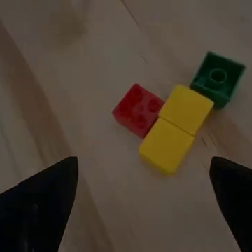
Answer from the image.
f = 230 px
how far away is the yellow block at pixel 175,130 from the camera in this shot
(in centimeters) 16.1cm.
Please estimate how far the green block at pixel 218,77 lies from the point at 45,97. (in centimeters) 15.7cm.
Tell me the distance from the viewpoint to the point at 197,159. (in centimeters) 18.3cm.
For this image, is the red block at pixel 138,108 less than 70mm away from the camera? No.
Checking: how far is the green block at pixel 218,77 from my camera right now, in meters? 0.181m.
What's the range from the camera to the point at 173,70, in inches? 8.2in.
